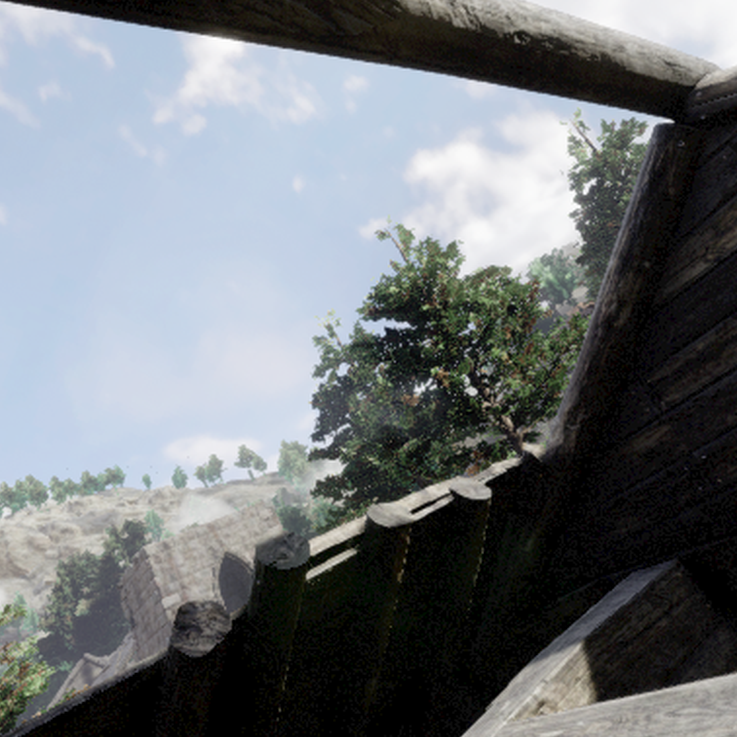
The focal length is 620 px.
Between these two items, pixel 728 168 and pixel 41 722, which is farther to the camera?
pixel 728 168

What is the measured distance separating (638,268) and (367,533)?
2613 millimetres

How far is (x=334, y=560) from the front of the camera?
12.6ft

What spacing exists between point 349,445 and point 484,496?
14420 millimetres

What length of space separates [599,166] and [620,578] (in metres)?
16.7

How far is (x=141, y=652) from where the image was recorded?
27788mm

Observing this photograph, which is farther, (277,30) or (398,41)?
(398,41)

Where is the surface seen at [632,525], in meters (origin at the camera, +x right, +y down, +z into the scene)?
(1.97, 1.14, 4.85)

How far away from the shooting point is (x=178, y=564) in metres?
26.1

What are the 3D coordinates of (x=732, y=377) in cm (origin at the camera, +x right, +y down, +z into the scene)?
(240, 3, 416)

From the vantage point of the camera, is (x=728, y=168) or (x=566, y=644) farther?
(x=728, y=168)

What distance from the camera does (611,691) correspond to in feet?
11.4

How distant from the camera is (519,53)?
2.99 metres

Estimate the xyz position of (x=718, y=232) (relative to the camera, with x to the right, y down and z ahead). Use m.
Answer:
(2.34, -0.92, 4.08)

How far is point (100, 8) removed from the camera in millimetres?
1974

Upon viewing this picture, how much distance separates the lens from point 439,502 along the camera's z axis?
4.54 m

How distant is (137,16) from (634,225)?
355cm

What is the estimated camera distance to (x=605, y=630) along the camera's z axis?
3.66m

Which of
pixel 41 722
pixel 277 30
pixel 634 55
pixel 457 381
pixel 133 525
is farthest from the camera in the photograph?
pixel 133 525

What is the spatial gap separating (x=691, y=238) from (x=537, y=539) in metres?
2.64

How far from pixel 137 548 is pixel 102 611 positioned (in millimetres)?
5613

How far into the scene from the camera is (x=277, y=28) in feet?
7.59

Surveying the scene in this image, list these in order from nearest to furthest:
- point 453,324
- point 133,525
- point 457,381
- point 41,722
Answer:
1. point 41,722
2. point 457,381
3. point 453,324
4. point 133,525
